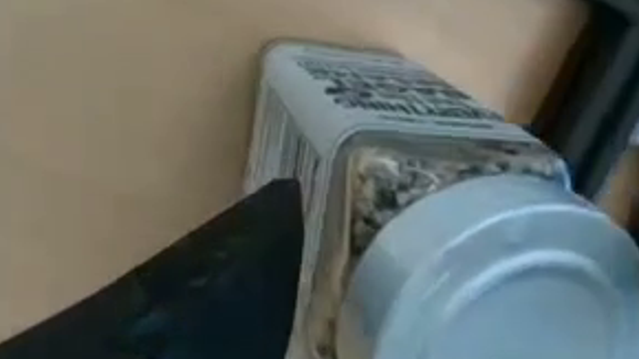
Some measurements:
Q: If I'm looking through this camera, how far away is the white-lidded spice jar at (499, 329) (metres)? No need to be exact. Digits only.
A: 0.10
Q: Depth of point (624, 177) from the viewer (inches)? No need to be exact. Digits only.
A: 8
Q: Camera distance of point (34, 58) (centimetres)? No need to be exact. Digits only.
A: 17
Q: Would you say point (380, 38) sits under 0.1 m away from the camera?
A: No
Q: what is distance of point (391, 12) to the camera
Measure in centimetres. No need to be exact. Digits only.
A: 19
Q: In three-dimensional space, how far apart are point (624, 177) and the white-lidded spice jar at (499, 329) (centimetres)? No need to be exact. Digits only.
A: 14
